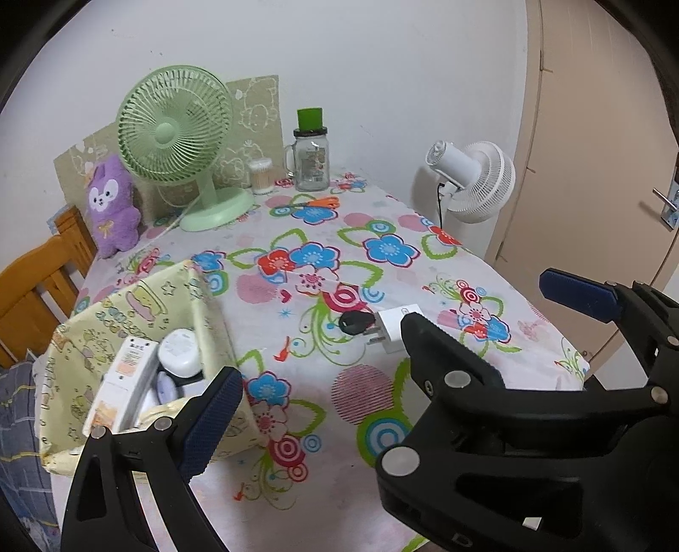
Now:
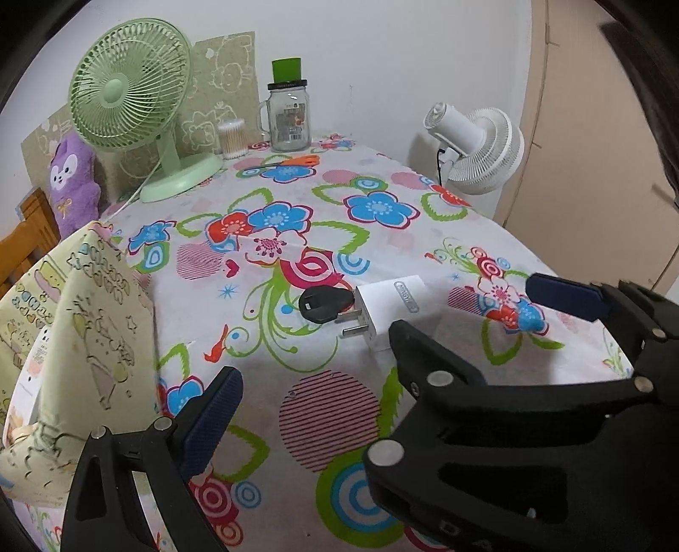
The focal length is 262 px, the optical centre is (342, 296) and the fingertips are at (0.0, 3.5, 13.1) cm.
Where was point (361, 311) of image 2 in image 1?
[380, 327]
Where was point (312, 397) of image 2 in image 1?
[351, 380]
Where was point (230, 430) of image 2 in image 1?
[299, 403]
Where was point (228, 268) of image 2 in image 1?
[283, 296]
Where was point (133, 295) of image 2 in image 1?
[218, 315]
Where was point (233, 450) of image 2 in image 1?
[302, 415]
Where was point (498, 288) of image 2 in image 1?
[474, 310]
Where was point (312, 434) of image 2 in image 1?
[352, 402]
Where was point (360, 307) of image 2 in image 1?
[379, 324]
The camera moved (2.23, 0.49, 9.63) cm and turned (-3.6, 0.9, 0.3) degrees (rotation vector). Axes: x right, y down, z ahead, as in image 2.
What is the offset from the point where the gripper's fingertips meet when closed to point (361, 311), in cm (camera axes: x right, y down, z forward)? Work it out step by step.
Match in image 1: (380, 327)
Lens distortion: small
Without the rotation = (380, 327) rotated by (3.6, -0.9, -0.3) degrees = (376, 310)
Parallax in x = 376 - 361 = 15 px
Pixels from centre = 376 - 342 = 34 px
Depth = (focal length * move right - pixels from centre * move ahead) / parallax = (262 * 2.23 - 34 * 9.63) / 15 = (584.26 - 327.42) / 15 = 256.84 / 15 = 17.1 cm
Right of the camera = (x - centre x) * depth / focal length = (361 - 342) * 17.1 / 262 = 1.2 cm
Down from the camera = (y - centre y) * depth / focal length = (311 - 296) * 17.1 / 262 = 1.0 cm
From the fingertips = (right, down, depth) - fingertips = (1.2, 1.0, 17.1) - (0.0, 3.5, 13.1) = (1.2, -2.5, 4.0) cm
If I closed now, would that point be between the fingertips? no
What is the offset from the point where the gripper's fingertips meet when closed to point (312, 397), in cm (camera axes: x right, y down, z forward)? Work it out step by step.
Match in image 1: (351, 380)
Lens distortion: too large to triangulate
Depth: about 14.2 cm
Right of the camera: about -1.7 cm
Down from the camera: about 5.8 cm
From the fingertips = (right, down, depth) - fingertips = (-1.7, 5.8, 14.2) - (0.0, 3.5, 13.1) = (-1.7, 2.3, 1.1) cm
If I closed now, would that point be between the fingertips? no
